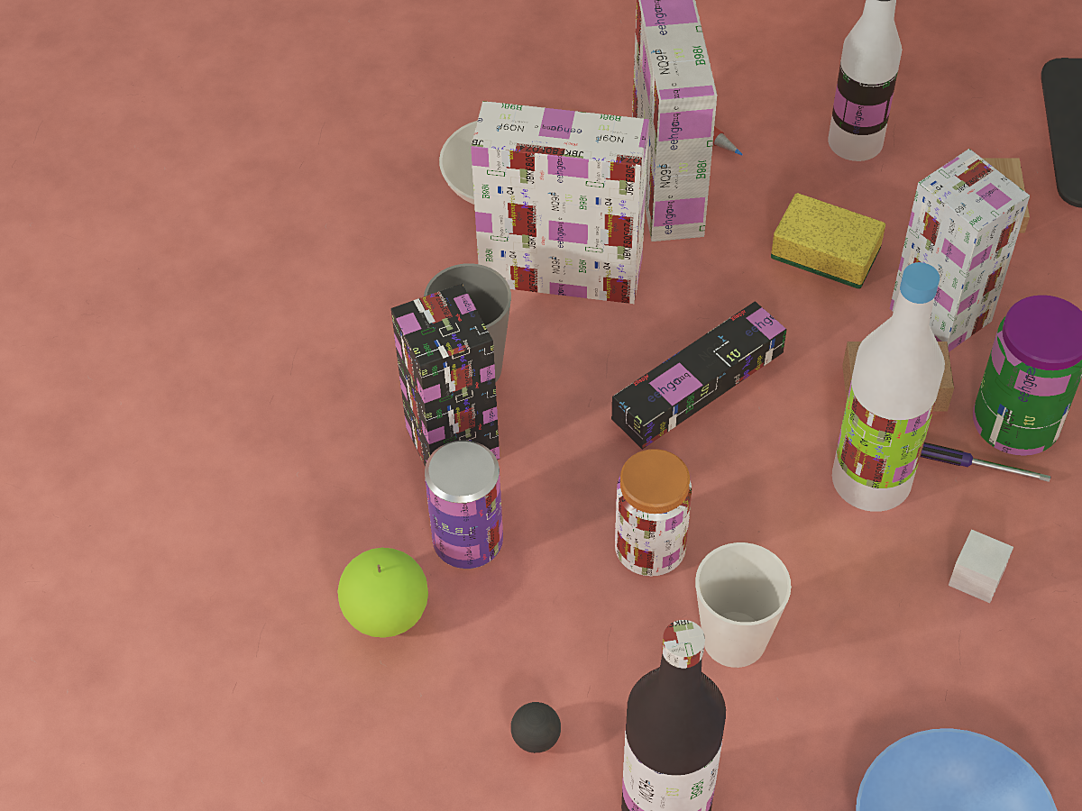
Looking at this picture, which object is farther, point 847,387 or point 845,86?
point 845,86

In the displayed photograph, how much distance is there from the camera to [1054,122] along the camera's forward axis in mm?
1997

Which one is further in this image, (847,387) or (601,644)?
(847,387)

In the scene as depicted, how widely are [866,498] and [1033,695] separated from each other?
0.767ft

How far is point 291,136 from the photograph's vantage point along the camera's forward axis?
79.25 inches

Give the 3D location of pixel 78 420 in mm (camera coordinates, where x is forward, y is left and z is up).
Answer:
(1794, 453, -15)

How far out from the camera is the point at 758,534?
5.604 feet

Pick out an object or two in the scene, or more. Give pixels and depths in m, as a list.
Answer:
- jar (652, 512): 1.593 m

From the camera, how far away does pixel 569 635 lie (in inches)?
64.93

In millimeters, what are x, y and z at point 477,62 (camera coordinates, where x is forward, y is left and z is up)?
(2076, 72, 389)

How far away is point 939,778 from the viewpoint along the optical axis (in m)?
1.553

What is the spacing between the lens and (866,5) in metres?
1.836

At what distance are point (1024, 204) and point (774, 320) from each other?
26.3cm

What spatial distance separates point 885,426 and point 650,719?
1.280ft

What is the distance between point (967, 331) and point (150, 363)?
818 millimetres

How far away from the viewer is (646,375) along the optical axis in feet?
5.799

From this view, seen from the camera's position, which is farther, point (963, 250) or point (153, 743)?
point (963, 250)

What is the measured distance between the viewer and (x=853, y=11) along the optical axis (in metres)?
2.117
